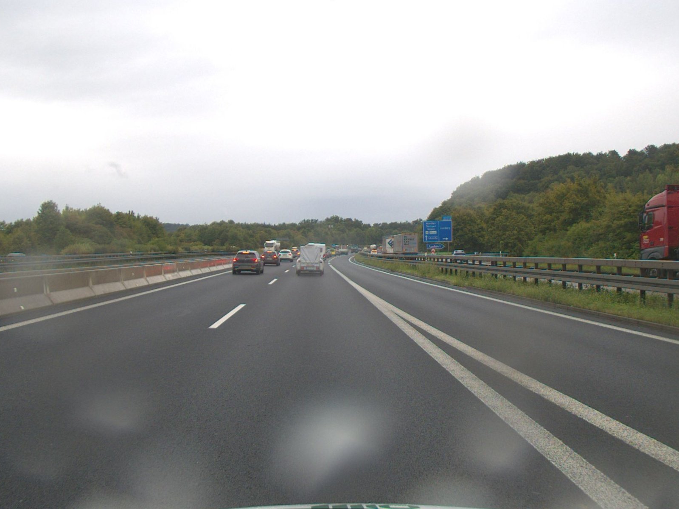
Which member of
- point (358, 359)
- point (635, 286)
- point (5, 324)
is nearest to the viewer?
point (358, 359)

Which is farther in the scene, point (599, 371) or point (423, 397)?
point (599, 371)

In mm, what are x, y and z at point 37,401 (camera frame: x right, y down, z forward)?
(-3024, 1408, 6836)

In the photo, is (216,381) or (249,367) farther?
(249,367)

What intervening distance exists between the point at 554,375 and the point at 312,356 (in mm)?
3388

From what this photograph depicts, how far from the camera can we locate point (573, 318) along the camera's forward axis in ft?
54.2

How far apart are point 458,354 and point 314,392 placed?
3.57 meters

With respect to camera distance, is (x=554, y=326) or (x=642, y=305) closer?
(x=554, y=326)

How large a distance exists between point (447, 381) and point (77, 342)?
254 inches

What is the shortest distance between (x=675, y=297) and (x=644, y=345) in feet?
19.5

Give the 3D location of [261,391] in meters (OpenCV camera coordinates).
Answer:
(-0.87, 1.44, 7.58)

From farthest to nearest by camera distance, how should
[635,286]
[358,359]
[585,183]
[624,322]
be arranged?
[585,183], [635,286], [624,322], [358,359]

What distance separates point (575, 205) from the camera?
6895 centimetres

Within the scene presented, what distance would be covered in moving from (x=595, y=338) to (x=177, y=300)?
12.8 meters

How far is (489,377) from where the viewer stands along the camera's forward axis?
855 centimetres

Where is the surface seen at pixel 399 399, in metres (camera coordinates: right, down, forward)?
(0.63, 1.46, 7.24)

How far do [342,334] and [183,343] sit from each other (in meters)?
2.99

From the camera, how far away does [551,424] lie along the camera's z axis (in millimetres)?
6190

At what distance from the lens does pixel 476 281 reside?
99.8 ft

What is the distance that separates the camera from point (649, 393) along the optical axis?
25.2 ft

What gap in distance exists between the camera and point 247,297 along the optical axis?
74.1 feet

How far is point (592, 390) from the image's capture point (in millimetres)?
7820

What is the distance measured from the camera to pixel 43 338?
38.3 ft
